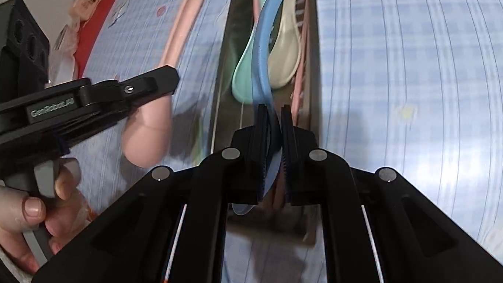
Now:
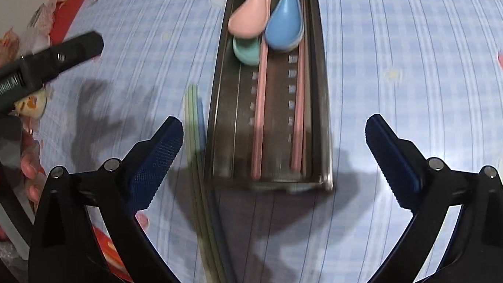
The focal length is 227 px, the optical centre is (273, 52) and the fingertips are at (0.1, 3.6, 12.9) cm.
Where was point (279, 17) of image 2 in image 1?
[276, 47]
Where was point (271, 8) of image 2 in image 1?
[270, 36]
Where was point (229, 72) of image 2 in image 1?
[227, 112]
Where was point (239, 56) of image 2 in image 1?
[235, 94]
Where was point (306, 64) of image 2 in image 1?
[306, 101]
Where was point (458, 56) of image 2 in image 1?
[485, 85]
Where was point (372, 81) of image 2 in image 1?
[381, 122]
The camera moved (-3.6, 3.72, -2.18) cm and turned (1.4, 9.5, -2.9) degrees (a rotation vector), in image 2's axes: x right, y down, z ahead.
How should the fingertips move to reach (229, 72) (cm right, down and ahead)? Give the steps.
In image 1: (227, 112)
Lens distortion: small
Corrected for the turn = (227, 112) rotated by (-1.4, -9.5, 2.9) degrees = (182, 118)
Shift in x = 182 − 229 = -47 px
Pixels from centre = 182 − 273 = -91 px
Depth = (focal length × move right − pixels from centre × move ahead) / shift = (227 × (-3.6) − (-91) × (-2.18)) / (-47) = (-817.2 − 198.38) / (-47) = -1015.58 / (-47) = 21.6 cm
Right of the camera = (x − centre x) × depth / focal length = (229 − 273) × 21.6 / 227 = -4.2 cm
Down from the camera = (y − centre y) × depth / focal length = (72 − 52) × 21.6 / 227 = 1.9 cm
From the fingertips = (right, down, depth) − fingertips = (-4.2, 1.9, 21.6) − (0.1, 3.6, 12.9) = (-4.3, -1.7, 8.7) cm
Is that point where the fingertips would close? no
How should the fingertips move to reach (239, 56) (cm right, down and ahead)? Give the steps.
In image 1: (235, 94)
Lens distortion: small
Corrected for the turn = (235, 94) rotated by (-1.4, -9.5, 2.9) degrees = (192, 99)
Shift in x = 192 − 239 = -47 px
Pixels from centre = 192 − 273 = -81 px
Depth = (focal length × move right − pixels from centre × move ahead) / shift = (227 × (-3.6) − (-81) × (-2.18)) / (-47) = (-817.2 − 176.58) / (-47) = -993.78 / (-47) = 21.1 cm
Right of the camera = (x − centre x) × depth / focal length = (239 − 273) × 21.1 / 227 = -3.2 cm
Down from the camera = (y − centre y) × depth / focal length = (56 − 52) × 21.1 / 227 = 0.4 cm
From the fingertips = (right, down, depth) − fingertips = (-3.2, 0.4, 21.1) − (0.1, 3.6, 12.9) = (-3.3, -3.2, 8.2) cm
Is that point where the fingertips would close? no
